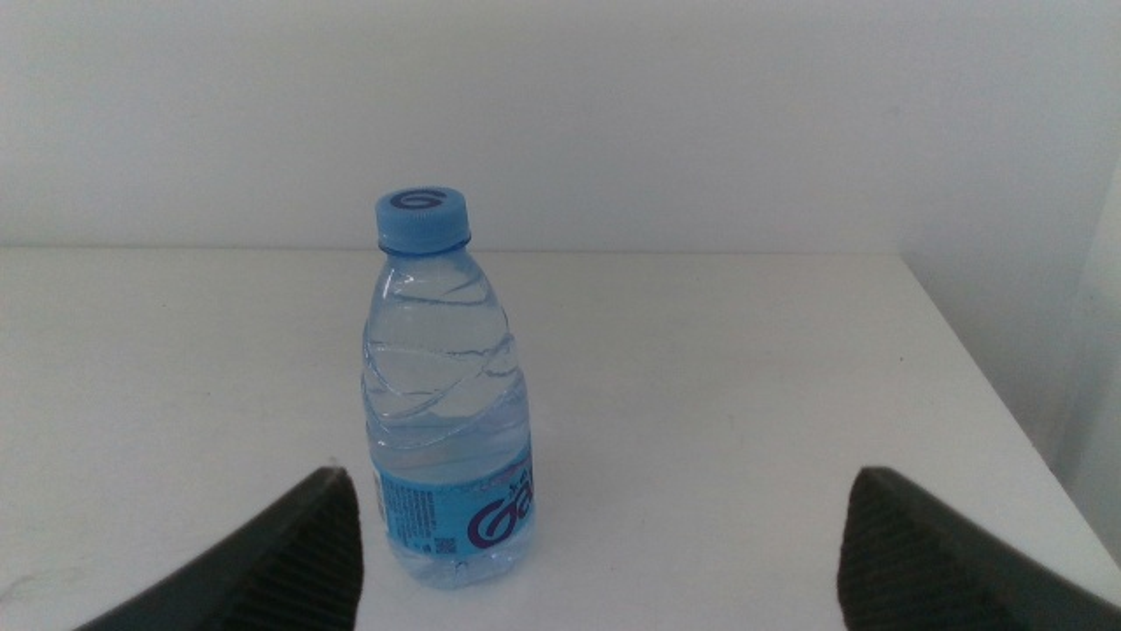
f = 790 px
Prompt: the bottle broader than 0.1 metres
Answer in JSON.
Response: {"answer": false}

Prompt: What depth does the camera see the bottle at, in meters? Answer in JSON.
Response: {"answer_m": 0.287}

